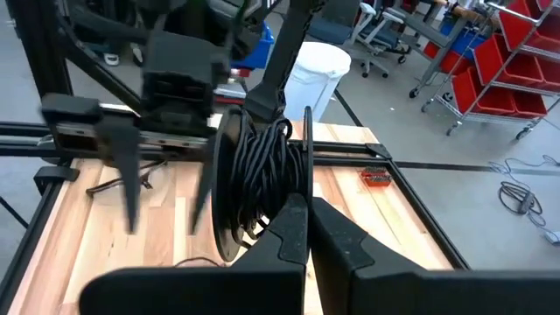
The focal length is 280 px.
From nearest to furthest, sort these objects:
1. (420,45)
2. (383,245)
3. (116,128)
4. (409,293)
(409,293) < (383,245) < (116,128) < (420,45)

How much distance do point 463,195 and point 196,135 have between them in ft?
8.018

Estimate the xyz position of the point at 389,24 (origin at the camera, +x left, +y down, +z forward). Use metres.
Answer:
(-1.334, -1.659, 3.463)

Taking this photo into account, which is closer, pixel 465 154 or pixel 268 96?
pixel 268 96

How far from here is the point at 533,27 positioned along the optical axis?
7.408 feet

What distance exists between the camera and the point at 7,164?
4.277 feet

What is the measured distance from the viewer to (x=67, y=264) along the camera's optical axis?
0.393 m

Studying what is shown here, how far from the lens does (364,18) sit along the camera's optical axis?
115.40 inches

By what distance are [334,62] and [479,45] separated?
1.921 meters

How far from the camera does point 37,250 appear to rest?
0.397 meters

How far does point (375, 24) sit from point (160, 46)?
3.680m

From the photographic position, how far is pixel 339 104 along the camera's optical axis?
276.1 centimetres

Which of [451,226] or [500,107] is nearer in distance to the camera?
[451,226]

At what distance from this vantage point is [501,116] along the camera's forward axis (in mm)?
2913

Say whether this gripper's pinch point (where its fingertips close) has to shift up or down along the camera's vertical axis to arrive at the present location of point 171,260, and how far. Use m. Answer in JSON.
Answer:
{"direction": "down", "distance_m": 0.138}

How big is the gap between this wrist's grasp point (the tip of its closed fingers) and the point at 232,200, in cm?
3.3

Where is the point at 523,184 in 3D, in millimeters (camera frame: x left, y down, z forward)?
(-2196, 229, 2542)

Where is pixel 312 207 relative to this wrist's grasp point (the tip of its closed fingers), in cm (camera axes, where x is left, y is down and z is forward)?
(0.0, -0.2, -1.5)

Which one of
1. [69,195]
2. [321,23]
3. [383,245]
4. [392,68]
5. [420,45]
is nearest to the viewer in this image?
[383,245]

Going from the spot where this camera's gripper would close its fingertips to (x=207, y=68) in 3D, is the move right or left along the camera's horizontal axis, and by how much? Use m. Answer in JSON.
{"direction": "left", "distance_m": 0.063}

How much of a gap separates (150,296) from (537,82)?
370.3cm

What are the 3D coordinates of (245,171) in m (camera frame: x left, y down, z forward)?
(0.015, 0.006, 0.122)

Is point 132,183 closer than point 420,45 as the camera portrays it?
Yes

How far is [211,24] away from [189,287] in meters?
0.276

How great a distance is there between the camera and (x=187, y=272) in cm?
3.5

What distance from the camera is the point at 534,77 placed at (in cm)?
268.4
